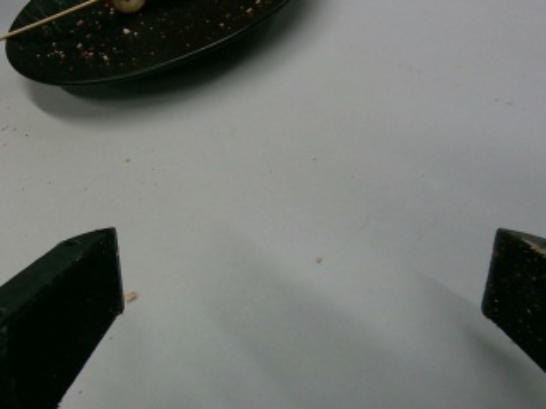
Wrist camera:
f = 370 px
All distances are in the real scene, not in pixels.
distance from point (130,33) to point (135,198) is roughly 5 in
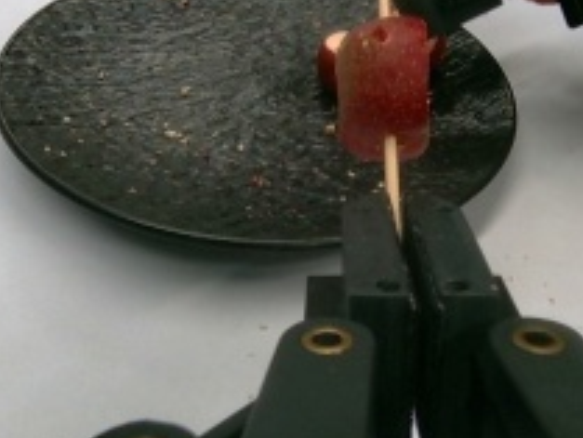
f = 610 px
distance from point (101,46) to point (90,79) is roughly 1 in
